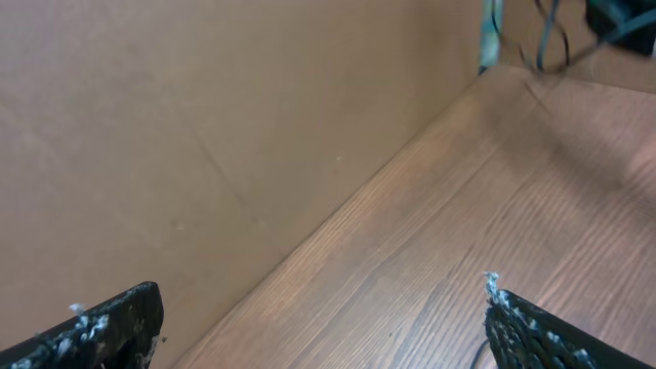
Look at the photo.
Compute the norm of the vector from the spot at (221, 175) to the spot at (41, 234). Give it in m. Number only.

0.220

I want to know how far the spot at (285, 63) is from the camera. Give it in m. Number only.

0.489

Check whether the distance from the camera to the spot at (59, 194) is below 0.3 m. Answer yes or no.

no

is the spot at (82, 43) nearer to camera compared to the spot at (241, 120)
Answer yes or no.

yes

